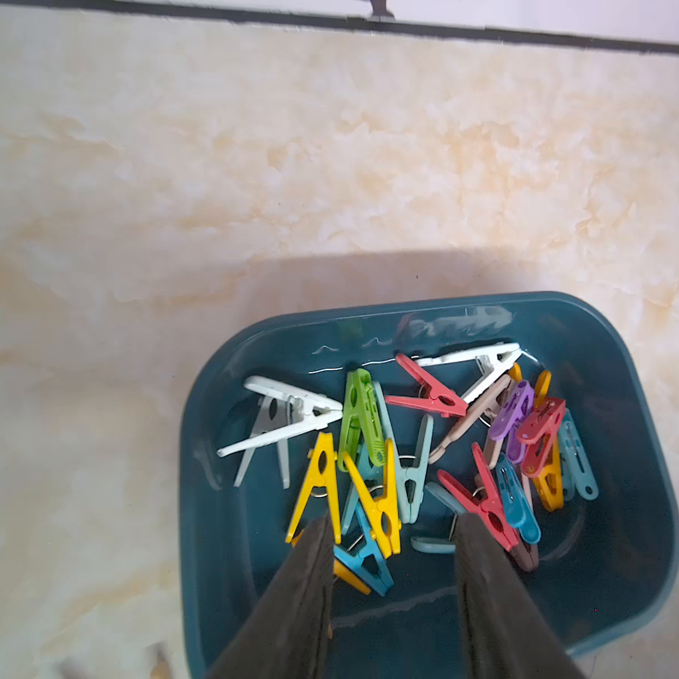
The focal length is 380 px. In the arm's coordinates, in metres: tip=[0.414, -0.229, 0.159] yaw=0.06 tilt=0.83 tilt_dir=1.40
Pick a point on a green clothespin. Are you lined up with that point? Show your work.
Green clothespin: at (360, 420)
Where the gripper would land if it went straight down: (333, 503)
Gap right in the picture ≈ 0.014 m
Gap up in the picture ≈ 0.042 m
Picture right, in the arm's axes = (cos(yaw), sin(yaw)) = (cos(0.06), sin(0.06)) = (0.998, 0.060)
Picture up, in the arm's axes = (-sin(yaw), cos(yaw)) = (-0.060, 0.998)
Move = gap right × picture right + gap up × picture up = 0.014 × (0.998, 0.060) + 0.042 × (-0.060, 0.998) = (0.011, 0.043) m
New position = tip + move = (0.414, -0.229) + (0.011, 0.043) = (0.425, -0.186) m
Distance to move = √(0.011² + 0.043²) = 0.044 m
Lined up (within 0.02 m)? 0.044 ≥ 0.02, so no
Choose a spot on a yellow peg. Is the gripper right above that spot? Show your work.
Yellow peg: at (549, 479)
Where the gripper would land if it went straight down: (333, 503)
Gap right in the picture ≈ 0.147 m
Gap up in the picture ≈ 0.010 m
Picture right, in the arm's axes = (cos(yaw), sin(yaw)) = (cos(0.06), sin(0.06)) = (0.998, 0.060)
Picture up, in the arm's axes = (-sin(yaw), cos(yaw)) = (-0.060, 0.998)
Move = gap right × picture right + gap up × picture up = 0.147 × (0.998, 0.060) + 0.010 × (-0.060, 0.998) = (0.146, 0.019) m
New position = tip + move = (0.414, -0.229) + (0.146, 0.019) = (0.560, -0.210) m
Distance to move = √(0.146² + 0.019²) = 0.147 m
Lined up (within 0.02 m)? 0.147 ≥ 0.02, so no
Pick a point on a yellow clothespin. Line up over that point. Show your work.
Yellow clothespin: at (323, 456)
Where the gripper would land if it went straight down: (333, 503)
Gap right in the picture ≈ -0.007 m
Gap up in the picture ≈ 0.023 m
Picture right, in the arm's axes = (cos(yaw), sin(yaw)) = (cos(0.06), sin(0.06)) = (0.998, 0.060)
Picture up, in the arm's axes = (-sin(yaw), cos(yaw)) = (-0.060, 0.998)
Move = gap right × picture right + gap up × picture up = -0.007 × (0.998, 0.060) + 0.023 × (-0.060, 0.998) = (-0.008, 0.023) m
New position = tip + move = (0.414, -0.229) + (-0.008, 0.023) = (0.406, -0.206) m
Distance to move = √((-0.008)² + 0.023²) = 0.024 m
Already lined up (within 0.02 m)? 0.024 ≥ 0.02, so no
